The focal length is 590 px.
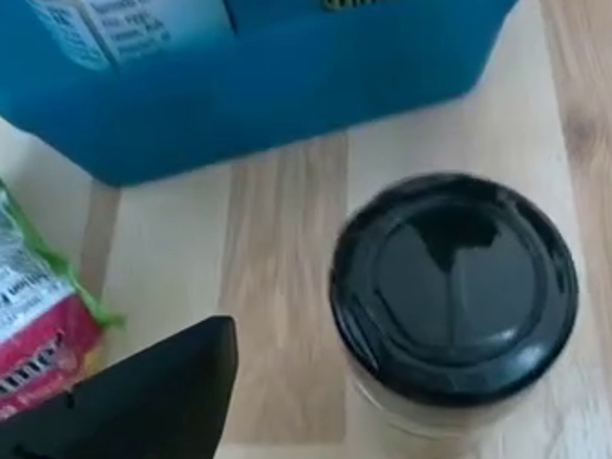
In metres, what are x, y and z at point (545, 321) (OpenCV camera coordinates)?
(0.041, 0.016, 0.095)

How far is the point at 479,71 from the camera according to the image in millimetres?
234

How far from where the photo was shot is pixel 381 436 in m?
0.190

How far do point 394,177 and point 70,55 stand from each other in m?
0.119

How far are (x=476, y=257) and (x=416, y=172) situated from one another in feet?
0.438

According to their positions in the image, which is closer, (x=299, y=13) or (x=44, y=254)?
(x=44, y=254)

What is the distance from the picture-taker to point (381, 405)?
0.111 m

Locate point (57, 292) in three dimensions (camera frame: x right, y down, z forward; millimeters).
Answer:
(-75, 19, 191)

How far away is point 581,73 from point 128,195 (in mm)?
195

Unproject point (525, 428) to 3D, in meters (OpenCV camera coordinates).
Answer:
(0.072, 0.065, 0.183)

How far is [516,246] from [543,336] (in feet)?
0.055

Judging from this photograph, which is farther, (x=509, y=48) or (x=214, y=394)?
(x=509, y=48)

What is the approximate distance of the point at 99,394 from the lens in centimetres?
7.6

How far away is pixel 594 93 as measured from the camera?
0.774 ft

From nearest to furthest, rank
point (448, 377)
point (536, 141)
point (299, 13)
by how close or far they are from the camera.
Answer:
point (448, 377), point (536, 141), point (299, 13)

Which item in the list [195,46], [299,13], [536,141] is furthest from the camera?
[299,13]

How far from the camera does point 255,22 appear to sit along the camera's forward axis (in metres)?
0.279

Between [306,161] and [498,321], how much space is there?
0.156 metres

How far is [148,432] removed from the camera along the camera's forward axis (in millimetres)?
78

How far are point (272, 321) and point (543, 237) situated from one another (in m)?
0.128

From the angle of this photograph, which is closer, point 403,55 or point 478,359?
point 478,359

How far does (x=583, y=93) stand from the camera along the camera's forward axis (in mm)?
237

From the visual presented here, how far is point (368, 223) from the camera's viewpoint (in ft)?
0.354
